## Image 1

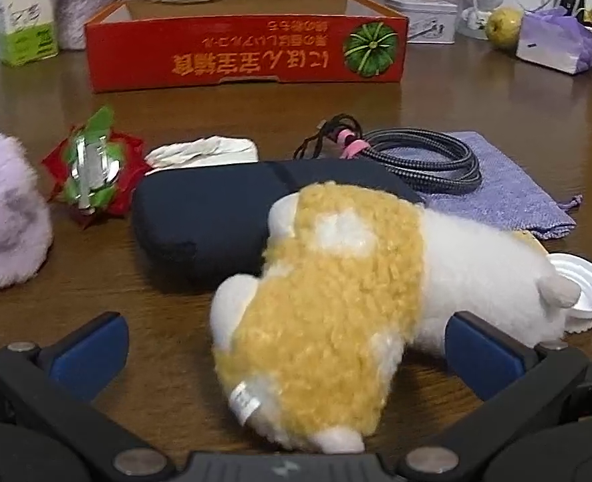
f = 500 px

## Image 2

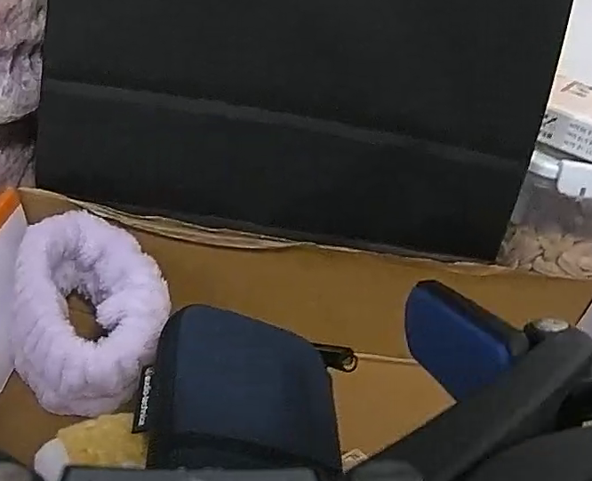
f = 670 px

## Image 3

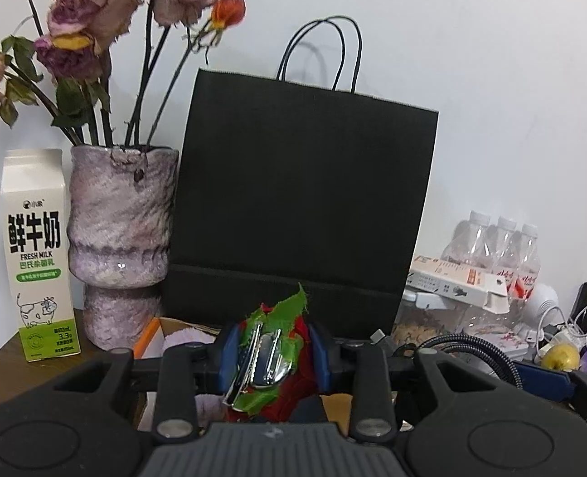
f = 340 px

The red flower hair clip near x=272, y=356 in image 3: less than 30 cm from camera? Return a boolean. True
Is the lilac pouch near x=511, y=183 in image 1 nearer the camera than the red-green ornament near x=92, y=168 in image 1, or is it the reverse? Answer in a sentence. Of the lilac pouch near x=511, y=183 in image 1 and the red-green ornament near x=92, y=168 in image 1, the camera is closer to the red-green ornament.
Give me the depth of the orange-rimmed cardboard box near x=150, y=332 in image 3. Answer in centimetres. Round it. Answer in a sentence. The range from the camera to the orange-rimmed cardboard box near x=150, y=332 in image 3 is 30 cm.
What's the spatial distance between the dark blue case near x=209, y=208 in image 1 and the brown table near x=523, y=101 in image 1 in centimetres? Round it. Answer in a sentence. Going straight from the dark blue case near x=209, y=208 in image 1 to the brown table near x=523, y=101 in image 1 covers 41 cm.
